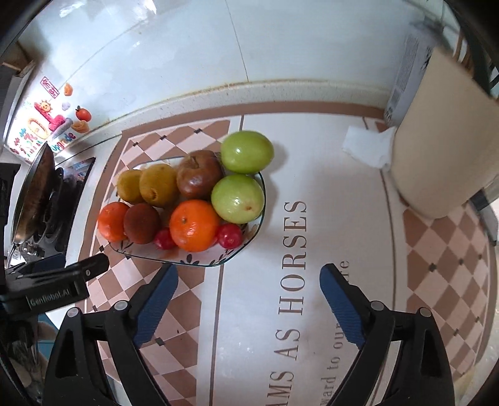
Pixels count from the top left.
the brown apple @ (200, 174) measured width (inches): 2.3
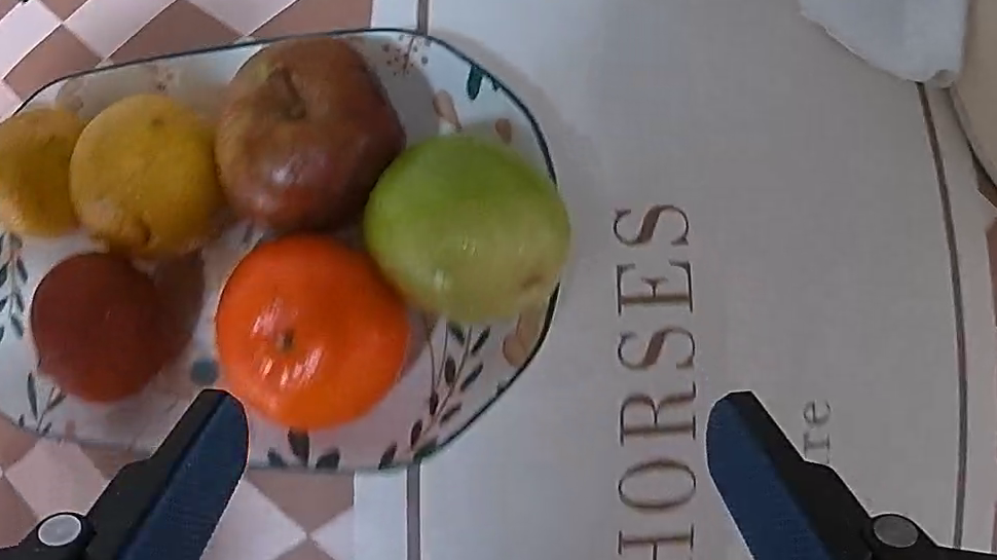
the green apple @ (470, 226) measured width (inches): 2.3
